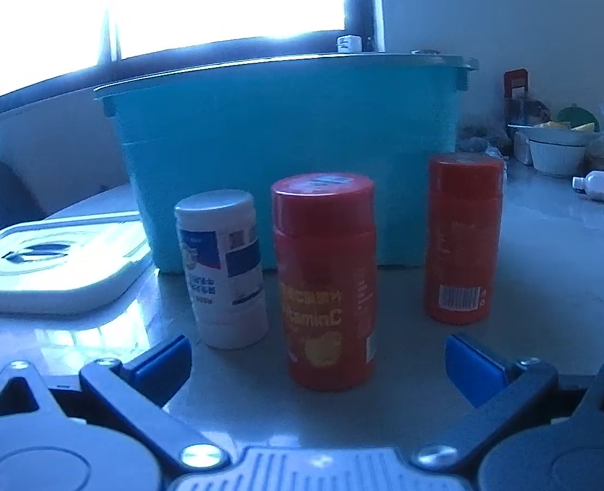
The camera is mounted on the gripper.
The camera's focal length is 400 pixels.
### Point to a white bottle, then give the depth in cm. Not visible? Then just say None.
(225, 269), 22.4 cm

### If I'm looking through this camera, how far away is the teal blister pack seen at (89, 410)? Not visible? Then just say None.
None

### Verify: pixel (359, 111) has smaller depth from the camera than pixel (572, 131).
yep

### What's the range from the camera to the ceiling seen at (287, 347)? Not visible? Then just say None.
None

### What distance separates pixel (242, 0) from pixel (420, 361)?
103.8 cm

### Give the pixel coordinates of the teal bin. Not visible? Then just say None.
(286, 159)

